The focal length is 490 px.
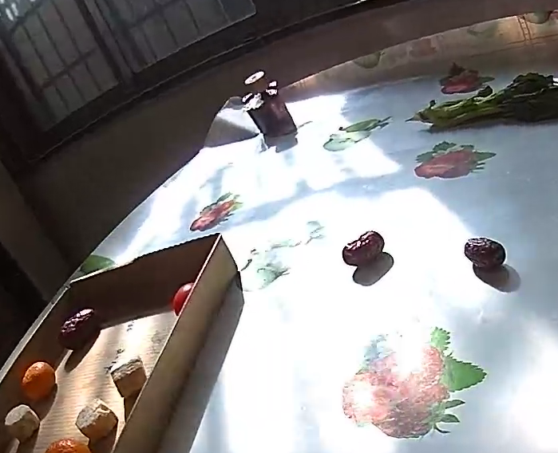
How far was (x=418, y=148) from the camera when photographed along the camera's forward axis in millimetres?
482

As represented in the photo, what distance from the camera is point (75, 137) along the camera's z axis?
6.087 feet

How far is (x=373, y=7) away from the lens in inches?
49.39

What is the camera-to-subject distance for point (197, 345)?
33.4 centimetres

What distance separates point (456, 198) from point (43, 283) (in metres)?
1.936

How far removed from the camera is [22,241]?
1.876 m

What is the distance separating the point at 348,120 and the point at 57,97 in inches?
73.57

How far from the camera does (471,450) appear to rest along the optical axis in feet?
0.596

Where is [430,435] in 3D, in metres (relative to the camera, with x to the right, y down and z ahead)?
(0.068, 0.093, 0.198)

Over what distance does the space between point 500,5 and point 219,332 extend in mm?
1186

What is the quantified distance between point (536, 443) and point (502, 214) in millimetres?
191

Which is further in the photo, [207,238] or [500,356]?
[207,238]

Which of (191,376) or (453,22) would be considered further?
(453,22)

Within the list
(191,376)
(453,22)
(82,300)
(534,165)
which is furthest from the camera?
(453,22)

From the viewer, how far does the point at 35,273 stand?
1895mm

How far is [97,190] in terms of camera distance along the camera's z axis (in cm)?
195.4

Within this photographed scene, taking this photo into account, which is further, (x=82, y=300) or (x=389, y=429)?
(x=82, y=300)

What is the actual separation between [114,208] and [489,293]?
190.3 cm

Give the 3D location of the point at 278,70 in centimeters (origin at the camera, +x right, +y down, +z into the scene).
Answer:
(-1.4, -48.2, 145.4)

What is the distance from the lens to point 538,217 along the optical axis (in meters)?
0.302

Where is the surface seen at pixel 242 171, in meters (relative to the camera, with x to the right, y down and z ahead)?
(-0.050, -0.075, 0.661)

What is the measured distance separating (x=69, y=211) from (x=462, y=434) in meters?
2.145

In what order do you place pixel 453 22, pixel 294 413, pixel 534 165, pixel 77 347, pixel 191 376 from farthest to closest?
pixel 453 22, pixel 77 347, pixel 534 165, pixel 191 376, pixel 294 413
